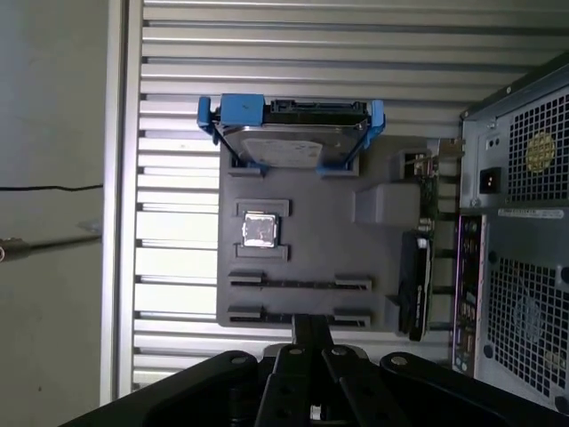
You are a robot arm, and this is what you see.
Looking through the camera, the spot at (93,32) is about 1.194 metres away.
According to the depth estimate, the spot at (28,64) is 1.203 metres from the camera.
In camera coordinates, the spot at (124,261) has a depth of 0.381 metres.
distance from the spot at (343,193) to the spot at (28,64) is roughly 1.362 metres
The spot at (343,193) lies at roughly 0.367 metres from the camera.
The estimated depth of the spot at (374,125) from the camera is 0.210 metres.
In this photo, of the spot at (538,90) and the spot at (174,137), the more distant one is the spot at (174,137).
